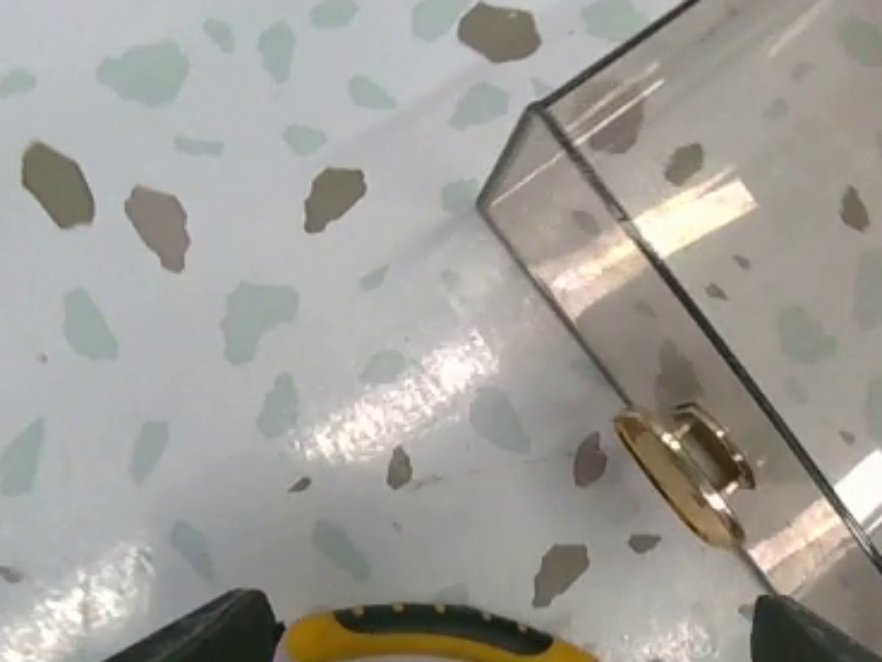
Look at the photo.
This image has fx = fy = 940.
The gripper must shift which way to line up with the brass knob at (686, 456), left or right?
Right.
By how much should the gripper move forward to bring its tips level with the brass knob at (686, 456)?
0.057 m.
